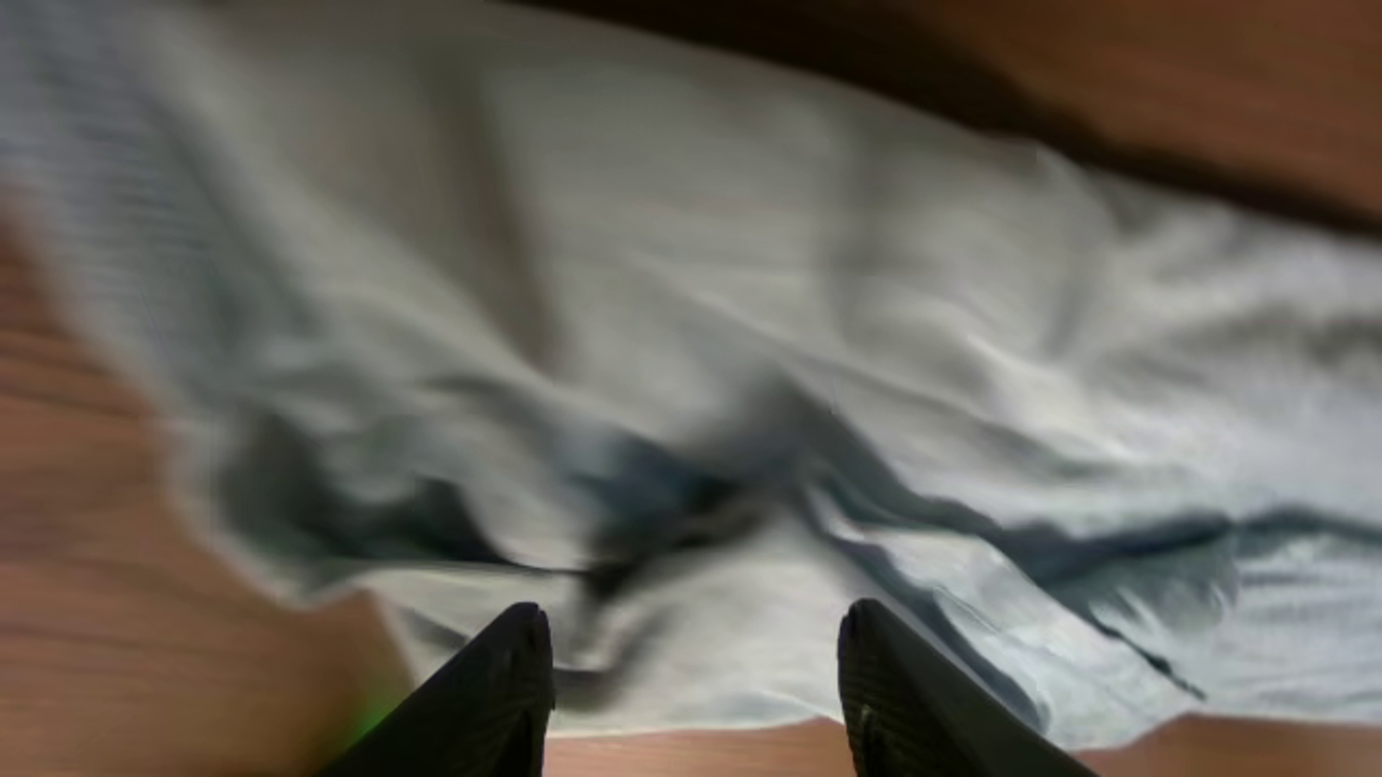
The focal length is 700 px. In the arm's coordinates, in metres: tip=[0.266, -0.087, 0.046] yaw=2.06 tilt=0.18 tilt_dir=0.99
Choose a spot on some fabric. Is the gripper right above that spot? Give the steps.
Fabric: pixel (620, 335)
Where the gripper would land: (669, 397)
Offset right in the image ≈ -0.009 m
Offset up in the image ≈ 0.015 m
Image right, in the arm's axes = (cos(yaw), sin(yaw)) = (cos(2.06), sin(2.06)) = (-0.470, 0.883)
Image up, in the arm's axes = (-sin(yaw), cos(yaw)) = (-0.883, -0.470)
Move = offset right × image right + offset up × image up = -0.009 × (-0.470, 0.883) + 0.015 × (-0.883, -0.470) = (-0.009, -0.015) m
New position = tip + move = (0.266, -0.087) + (-0.009, -0.015) = (0.257, -0.102) m
Distance to move = √((-0.009)² + (-0.015)²) = 0.017 m
Lined up (within 0.02 m)? 0.017 < 0.02, so yes
